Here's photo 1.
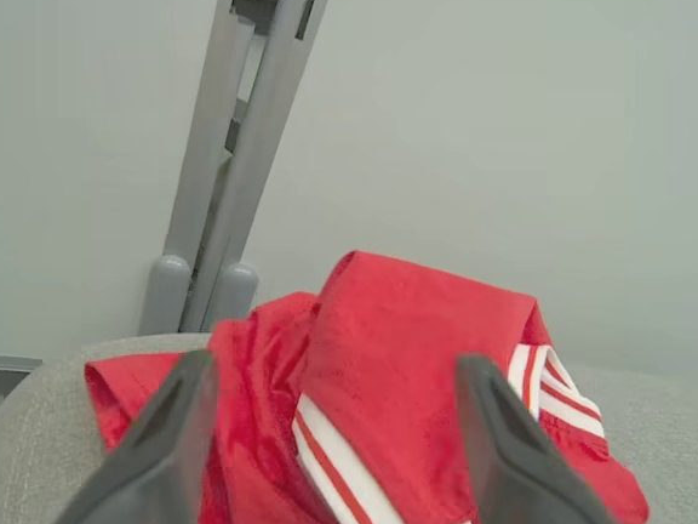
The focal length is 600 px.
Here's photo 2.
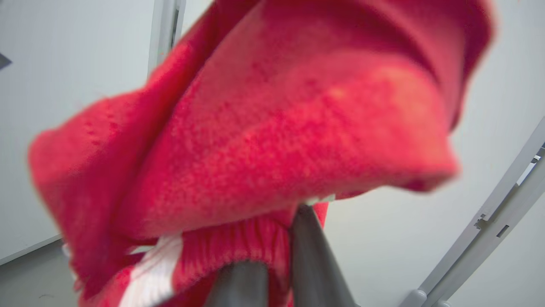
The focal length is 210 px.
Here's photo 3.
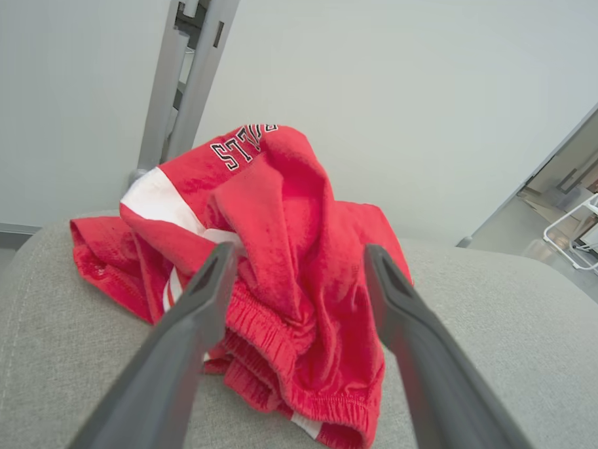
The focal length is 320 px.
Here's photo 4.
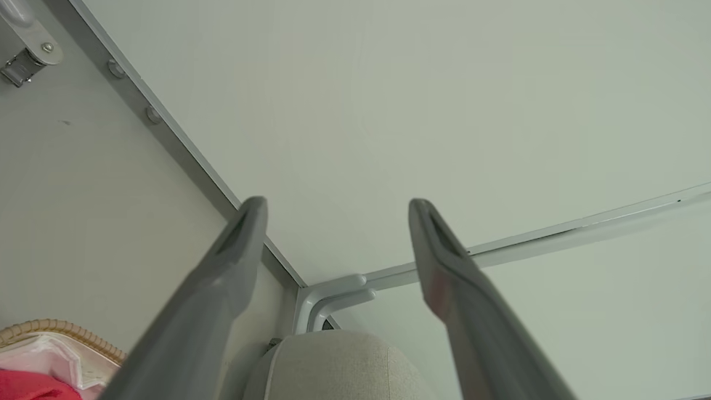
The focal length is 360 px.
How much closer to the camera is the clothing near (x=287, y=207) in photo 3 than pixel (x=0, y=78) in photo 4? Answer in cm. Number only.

24.4

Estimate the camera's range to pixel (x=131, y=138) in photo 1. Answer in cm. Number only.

52.7

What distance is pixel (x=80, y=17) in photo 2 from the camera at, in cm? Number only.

42.4

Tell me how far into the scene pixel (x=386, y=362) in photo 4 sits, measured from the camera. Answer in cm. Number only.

62.5

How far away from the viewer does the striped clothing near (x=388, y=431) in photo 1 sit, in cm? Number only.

20.0

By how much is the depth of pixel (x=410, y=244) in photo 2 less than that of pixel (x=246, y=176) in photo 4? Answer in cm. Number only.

18.0

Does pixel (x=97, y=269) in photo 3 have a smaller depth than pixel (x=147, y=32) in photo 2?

yes

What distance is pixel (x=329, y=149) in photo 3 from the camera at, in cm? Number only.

67.3

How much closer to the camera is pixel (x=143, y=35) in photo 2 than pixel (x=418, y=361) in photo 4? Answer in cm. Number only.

61.3

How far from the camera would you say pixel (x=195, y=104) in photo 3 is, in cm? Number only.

52.4

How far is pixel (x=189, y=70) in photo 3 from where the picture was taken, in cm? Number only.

48.9

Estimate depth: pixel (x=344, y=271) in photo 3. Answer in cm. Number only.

18.4

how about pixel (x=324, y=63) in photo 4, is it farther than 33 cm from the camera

yes

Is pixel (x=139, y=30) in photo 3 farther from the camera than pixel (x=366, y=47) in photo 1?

no

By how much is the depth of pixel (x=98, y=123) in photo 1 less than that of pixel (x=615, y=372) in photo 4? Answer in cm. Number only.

66.7

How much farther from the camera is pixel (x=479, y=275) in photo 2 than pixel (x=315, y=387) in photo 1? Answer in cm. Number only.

27.0

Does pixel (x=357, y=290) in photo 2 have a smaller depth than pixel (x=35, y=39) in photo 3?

no

